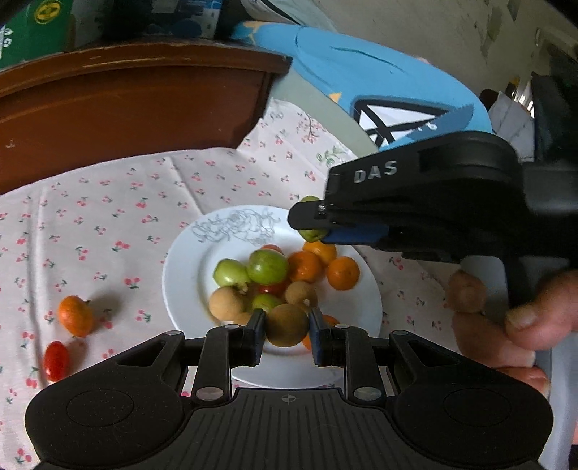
Less than 20 cm from the camera: is that where the surface at column 454, row 171 is?
[A] No [B] Yes
-> B
Based on this photo, what's the distance between the surface at column 354, row 320 and the surface at column 104, row 97?
[A] 60.9 cm [B] 15.3 cm [C] 24.2 cm [D] 38.4 cm
-> D
Check whether the distance from the camera to the surface at column 98, row 125 exceeds 12 cm.
[A] No [B] Yes
-> B
How far does the camera sit from the surface at column 160, row 203?
[A] 50.8 cm [B] 28.7 cm [C] 159.3 cm [D] 89.9 cm
-> B
